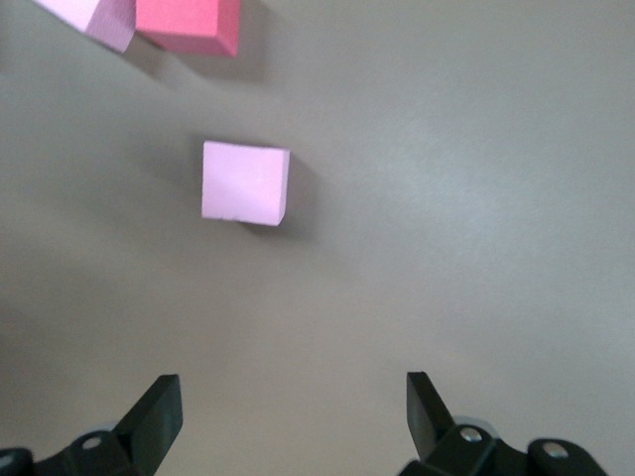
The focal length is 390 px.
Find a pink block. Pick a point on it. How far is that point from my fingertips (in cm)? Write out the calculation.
Where the fingertips would meet: pixel (294, 379), depth ~ 16.4 cm
Pink block: pixel (243, 178), depth ~ 29.6 cm
Ahead = object depth - fingertip depth = 29.6 - 16.4 = 13.2 cm
Right of the fingertips ~ -4.8 cm
Down from the fingertips ~ -10.7 cm
Distance = sqrt(ahead**2 + right**2 + down**2) = sqrt(13.2**2 + (-4.8)**2 + (-10.7)**2) = 17.7 cm
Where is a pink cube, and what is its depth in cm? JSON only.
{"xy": [106, 20], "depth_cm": 29.2}
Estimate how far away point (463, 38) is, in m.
0.327
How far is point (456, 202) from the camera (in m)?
0.357
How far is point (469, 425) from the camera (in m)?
0.108
